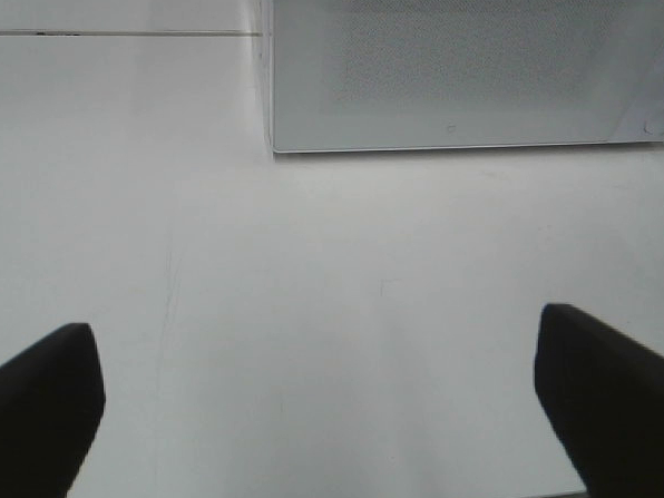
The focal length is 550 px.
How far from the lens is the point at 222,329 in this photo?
42.1cm

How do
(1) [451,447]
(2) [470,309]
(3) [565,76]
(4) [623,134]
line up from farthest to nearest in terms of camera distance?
1. (4) [623,134]
2. (3) [565,76]
3. (2) [470,309]
4. (1) [451,447]

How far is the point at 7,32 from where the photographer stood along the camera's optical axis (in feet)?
2.185

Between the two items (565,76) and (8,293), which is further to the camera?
(565,76)

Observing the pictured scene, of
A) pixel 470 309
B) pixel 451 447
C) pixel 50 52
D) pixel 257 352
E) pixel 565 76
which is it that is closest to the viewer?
pixel 451 447

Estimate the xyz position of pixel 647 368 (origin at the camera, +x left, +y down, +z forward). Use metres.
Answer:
(-0.051, 0.019, 0.092)

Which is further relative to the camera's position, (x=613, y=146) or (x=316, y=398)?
(x=613, y=146)

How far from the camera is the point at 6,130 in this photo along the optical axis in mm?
549

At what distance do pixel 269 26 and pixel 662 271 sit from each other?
39.2 centimetres

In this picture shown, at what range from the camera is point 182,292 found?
1.443 ft

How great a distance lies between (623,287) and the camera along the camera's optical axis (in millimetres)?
470

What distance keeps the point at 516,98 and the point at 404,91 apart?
0.356ft

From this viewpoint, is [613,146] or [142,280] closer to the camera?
[142,280]

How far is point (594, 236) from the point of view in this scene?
50.5 centimetres

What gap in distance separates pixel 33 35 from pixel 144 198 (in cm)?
33.5

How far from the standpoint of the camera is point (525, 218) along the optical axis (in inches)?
20.22

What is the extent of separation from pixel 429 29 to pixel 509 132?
15.2cm

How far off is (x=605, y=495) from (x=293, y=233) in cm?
39.7

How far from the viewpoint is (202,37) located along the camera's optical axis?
683 mm

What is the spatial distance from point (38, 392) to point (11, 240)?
0.428 metres

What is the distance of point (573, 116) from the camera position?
54.0 centimetres

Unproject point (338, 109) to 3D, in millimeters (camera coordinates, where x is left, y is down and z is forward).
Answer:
(-6, -127, 497)

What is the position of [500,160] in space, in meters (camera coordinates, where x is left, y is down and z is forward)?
(-0.173, -0.090, 0.564)
